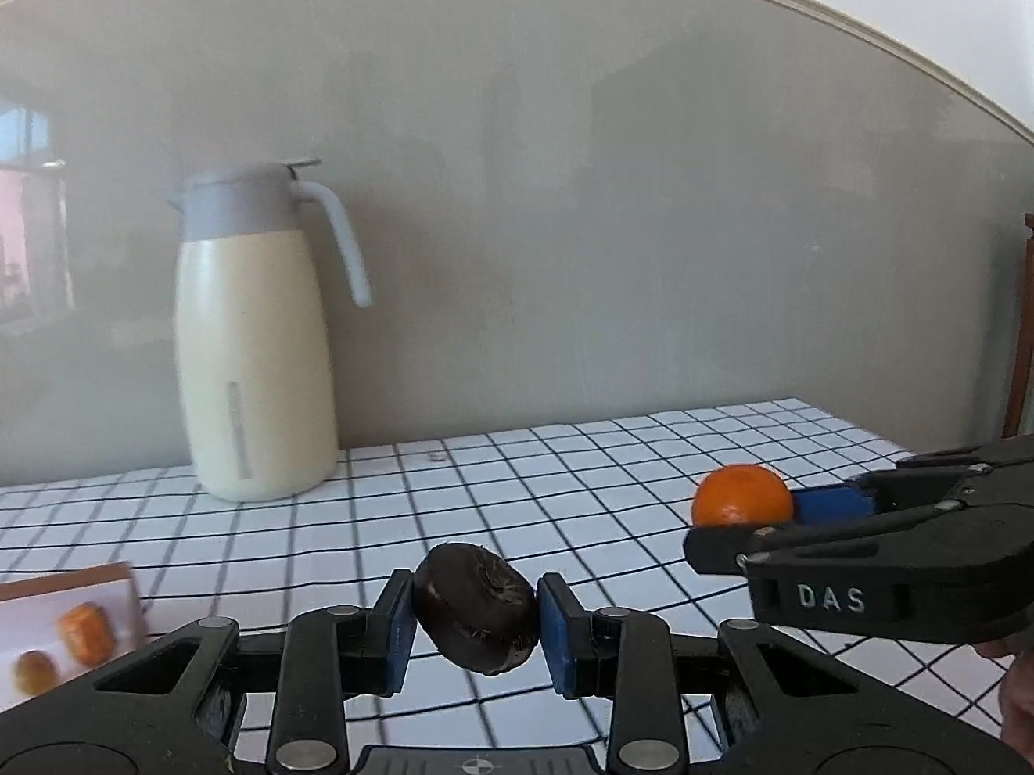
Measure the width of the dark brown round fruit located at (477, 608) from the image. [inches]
1.3 in.
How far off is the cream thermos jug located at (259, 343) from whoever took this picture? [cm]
41.8 cm.
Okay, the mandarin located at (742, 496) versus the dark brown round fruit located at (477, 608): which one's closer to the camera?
The dark brown round fruit.
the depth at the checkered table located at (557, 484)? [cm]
48.1 cm.
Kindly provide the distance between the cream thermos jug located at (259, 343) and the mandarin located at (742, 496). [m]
0.354 m.
